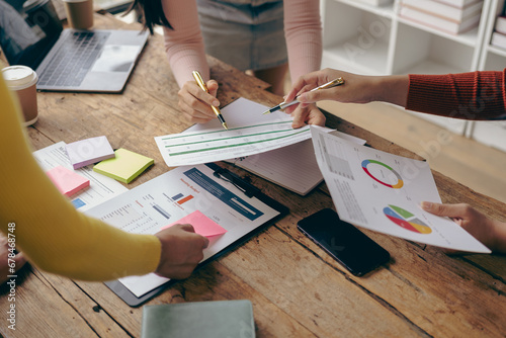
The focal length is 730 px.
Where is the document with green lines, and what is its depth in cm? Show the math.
Location: (232, 139)
Opposite edges: (161, 151), (307, 127)
Span in the image = sqrt((307 - 161)**2 + (151 - 127)**2) = 148 px
Physical span ~ 24.1 cm
Depth = focal length * physical span / span in the image = 730 * 24.1 / 148 = 118.9 cm
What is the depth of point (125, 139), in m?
1.229
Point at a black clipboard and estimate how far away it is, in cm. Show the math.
Location: (232, 246)
Opposite edges: (127, 303), (260, 191)
Span in the image = sqrt((260 - 127)**2 + (303 - 191)**2) = 174 px
Physical span ~ 26.2 cm
Depth = focal length * physical span / span in the image = 730 * 26.2 / 174 = 109.9 cm
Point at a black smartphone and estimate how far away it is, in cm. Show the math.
Location: (343, 242)
Opposite edges: (306, 218), (380, 265)
Span in the image = sqrt((380 - 306)**2 + (265 - 218)**2) = 88 px
Physical span ~ 12.4 cm
Depth = focal length * physical span / span in the image = 730 * 12.4 / 88 = 102.9 cm
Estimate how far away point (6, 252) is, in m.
0.980
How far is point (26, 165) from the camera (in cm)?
79.7
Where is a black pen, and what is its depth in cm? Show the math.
Location: (296, 101)
Opposite edges: (263, 113), (343, 79)
Span in the image = sqrt((343 - 263)**2 + (113 - 79)**2) = 87 px
Physical span ~ 14.0 cm
Depth = focal length * physical span / span in the image = 730 * 14.0 / 87 = 117.5 cm
